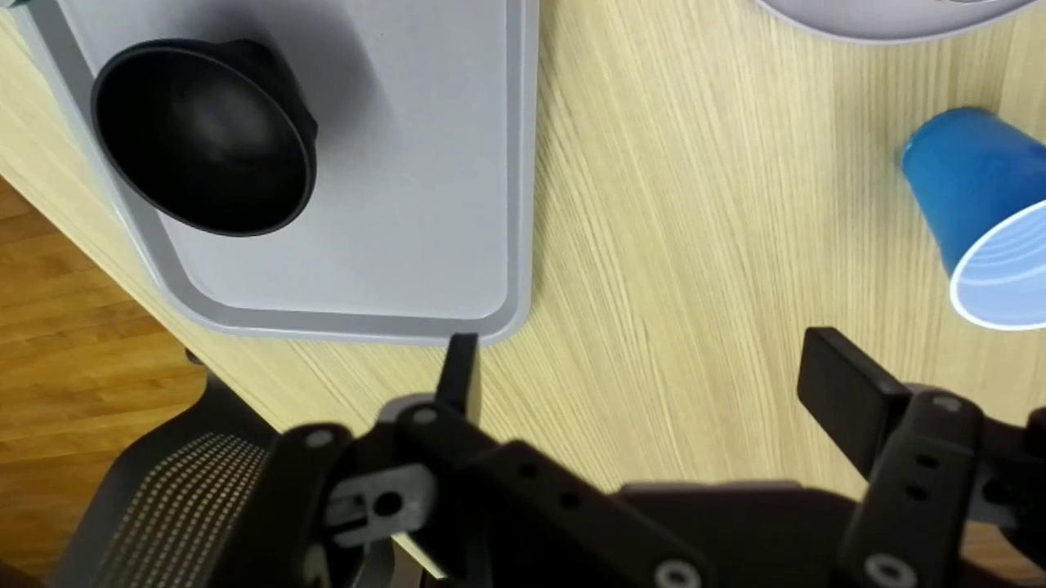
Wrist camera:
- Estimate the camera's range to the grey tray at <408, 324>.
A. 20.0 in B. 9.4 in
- A.
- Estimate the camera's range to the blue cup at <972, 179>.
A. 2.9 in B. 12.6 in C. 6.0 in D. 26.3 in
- B.
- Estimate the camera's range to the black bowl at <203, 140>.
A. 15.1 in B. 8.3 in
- A.
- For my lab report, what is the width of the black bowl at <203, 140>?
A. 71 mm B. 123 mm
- B.
